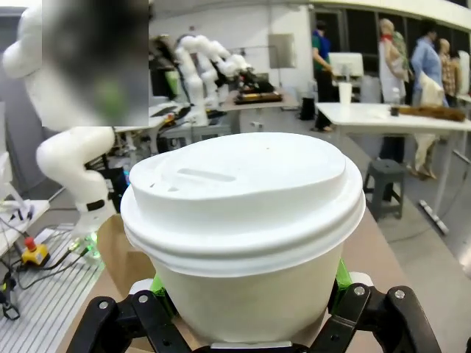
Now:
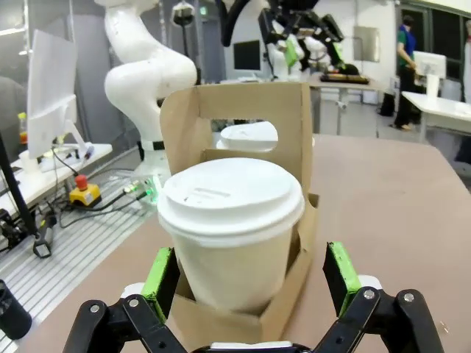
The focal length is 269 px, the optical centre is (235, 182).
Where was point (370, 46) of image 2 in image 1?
[286, 53]
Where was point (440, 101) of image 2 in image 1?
[353, 107]
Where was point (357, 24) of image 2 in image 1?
[271, 32]
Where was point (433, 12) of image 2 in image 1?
[347, 12]
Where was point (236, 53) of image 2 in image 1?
[153, 79]
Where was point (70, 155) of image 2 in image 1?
[13, 216]
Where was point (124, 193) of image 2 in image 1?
[68, 251]
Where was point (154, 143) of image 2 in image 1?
[87, 204]
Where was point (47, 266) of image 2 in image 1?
[20, 326]
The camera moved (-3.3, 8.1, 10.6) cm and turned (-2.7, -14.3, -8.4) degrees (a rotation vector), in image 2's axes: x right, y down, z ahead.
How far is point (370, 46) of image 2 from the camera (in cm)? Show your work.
Match in image 1: (286, 53)
Lens distortion: too large to triangulate
Depth ~ 482.6 cm
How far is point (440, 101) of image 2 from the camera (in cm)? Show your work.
Match in image 1: (353, 107)
Lens distortion: too large to triangulate
Depth ~ 133.2 cm
